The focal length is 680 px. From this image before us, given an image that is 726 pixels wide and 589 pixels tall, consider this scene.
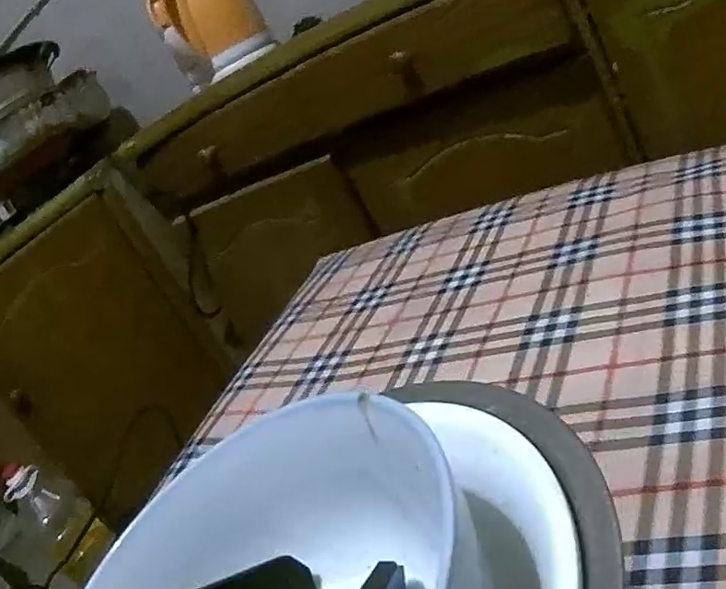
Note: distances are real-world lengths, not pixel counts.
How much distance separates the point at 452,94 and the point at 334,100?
147 millimetres

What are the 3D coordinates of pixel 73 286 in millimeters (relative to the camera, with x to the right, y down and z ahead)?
(-496, -30, 1103)

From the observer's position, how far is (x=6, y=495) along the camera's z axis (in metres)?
1.095

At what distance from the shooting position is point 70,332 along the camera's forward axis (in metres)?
1.121

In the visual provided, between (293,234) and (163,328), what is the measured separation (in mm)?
322

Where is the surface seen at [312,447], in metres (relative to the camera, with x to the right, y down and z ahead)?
(-0.012, 0.036, 0.159)

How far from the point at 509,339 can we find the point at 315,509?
1.020ft

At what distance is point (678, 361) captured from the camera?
1.145 ft

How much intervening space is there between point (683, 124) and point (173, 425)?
0.972 m

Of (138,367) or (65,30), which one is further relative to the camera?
(65,30)

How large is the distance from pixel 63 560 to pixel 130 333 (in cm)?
45.8

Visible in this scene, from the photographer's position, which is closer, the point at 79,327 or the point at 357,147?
the point at 357,147

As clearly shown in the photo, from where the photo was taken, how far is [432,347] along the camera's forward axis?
497 mm

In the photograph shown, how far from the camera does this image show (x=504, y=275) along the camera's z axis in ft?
1.755

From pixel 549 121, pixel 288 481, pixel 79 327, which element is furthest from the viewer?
pixel 79 327

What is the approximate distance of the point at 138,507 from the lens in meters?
1.225

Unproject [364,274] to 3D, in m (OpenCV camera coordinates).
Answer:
(0.002, -0.020, 0.683)

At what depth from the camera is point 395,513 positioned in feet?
0.495

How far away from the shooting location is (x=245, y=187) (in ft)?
3.321

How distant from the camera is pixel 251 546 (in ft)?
0.560

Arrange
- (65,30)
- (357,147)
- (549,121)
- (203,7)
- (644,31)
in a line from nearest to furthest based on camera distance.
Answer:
(644,31), (549,121), (357,147), (203,7), (65,30)

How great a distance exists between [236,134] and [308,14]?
517mm
